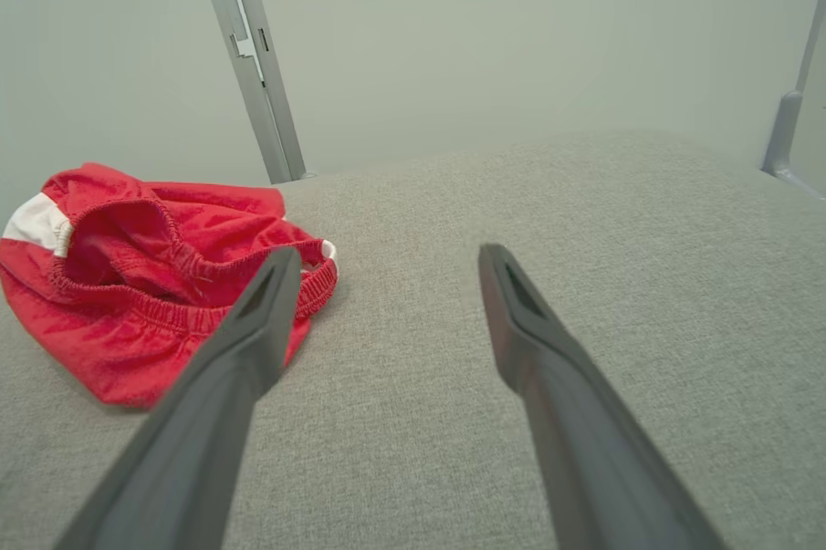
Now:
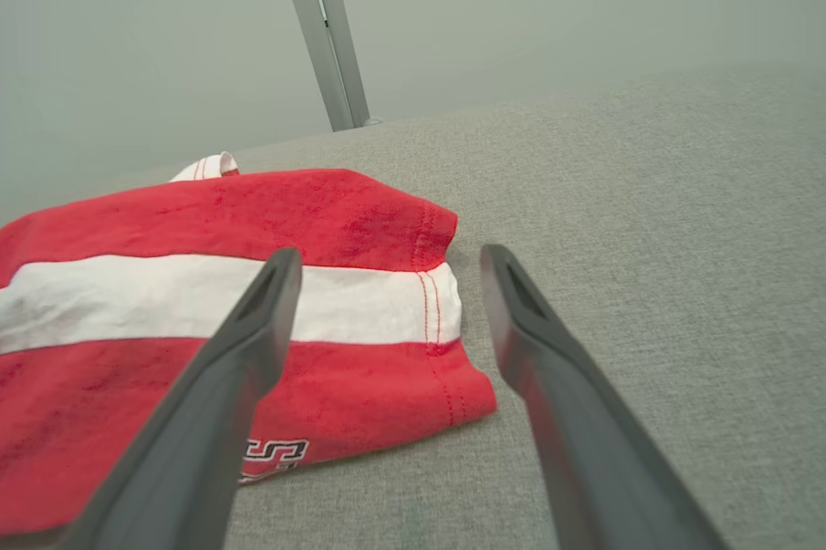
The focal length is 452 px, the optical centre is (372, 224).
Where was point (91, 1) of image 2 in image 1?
[39, 63]
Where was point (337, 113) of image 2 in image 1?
[275, 168]
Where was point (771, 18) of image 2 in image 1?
[639, 90]
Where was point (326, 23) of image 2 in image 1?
[263, 84]
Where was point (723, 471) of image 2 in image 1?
hidden
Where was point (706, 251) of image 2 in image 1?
[545, 271]
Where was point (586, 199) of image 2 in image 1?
[464, 236]
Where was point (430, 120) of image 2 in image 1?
[351, 175]
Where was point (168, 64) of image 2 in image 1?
[112, 122]
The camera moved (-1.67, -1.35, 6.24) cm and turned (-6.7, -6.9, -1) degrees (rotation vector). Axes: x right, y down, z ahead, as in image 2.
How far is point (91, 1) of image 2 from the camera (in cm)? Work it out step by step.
In image 1: (39, 63)
Lens distortion: too large to triangulate
Depth by eye ≈ 67.7 cm
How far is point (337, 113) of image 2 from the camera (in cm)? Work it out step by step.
In image 1: (275, 168)
Lens distortion: small
Corrected for the turn = (275, 168) rotated by (6.7, 6.9, 1) degrees = (331, 114)
Parallax in x = 331 − 337 = -6 px, too small to triangulate
Depth by eye ≈ 77.4 cm
